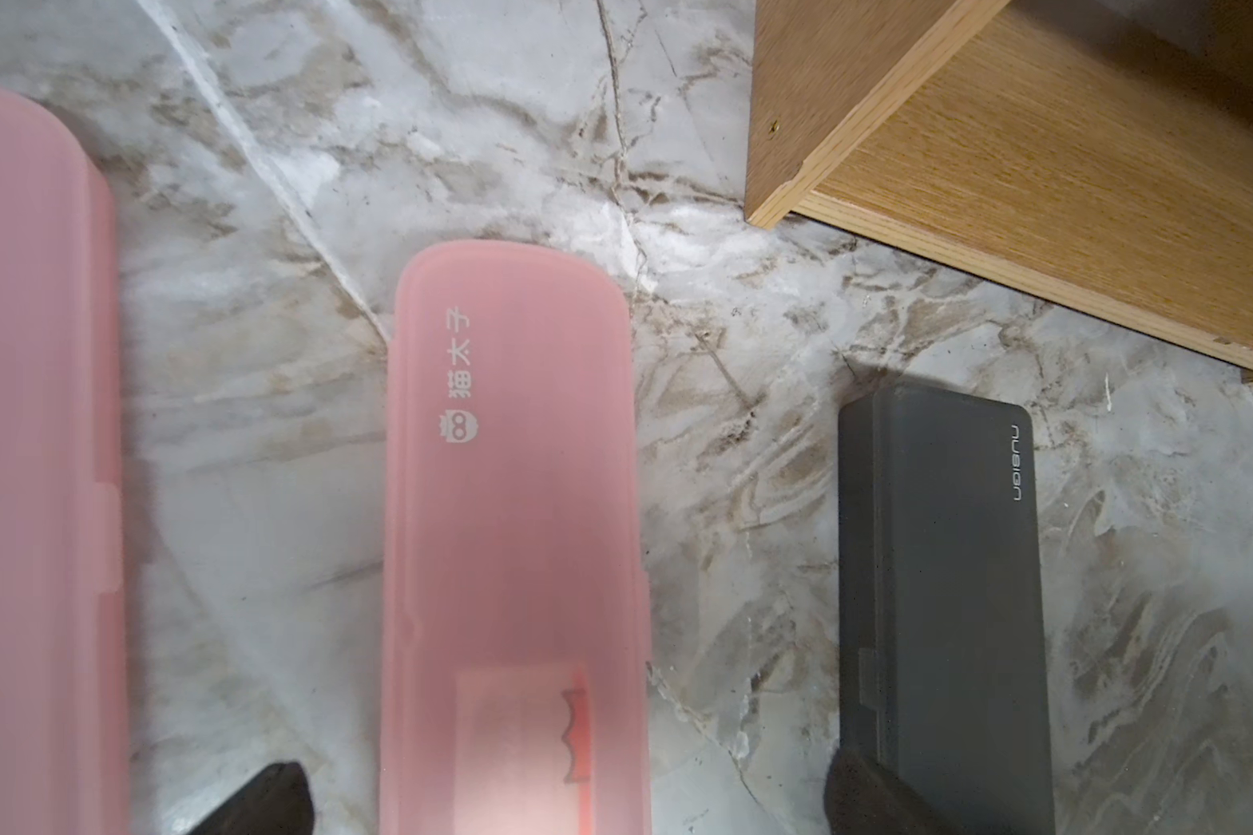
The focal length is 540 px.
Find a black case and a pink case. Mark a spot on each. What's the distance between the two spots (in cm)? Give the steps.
Black case: at (942, 650), depth ≈ 18.1 cm
Pink case: at (517, 829), depth ≈ 14.4 cm
Gap across the image ≈ 14.4 cm
Depth gap = 18.1 - 14.4 = 3.7 cm
Distance = √(gap across the image² + depth gap²) = √(14.4² + 3.7²) = 14.9 cm
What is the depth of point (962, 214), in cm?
21.4
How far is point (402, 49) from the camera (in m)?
0.182
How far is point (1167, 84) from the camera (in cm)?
26.3
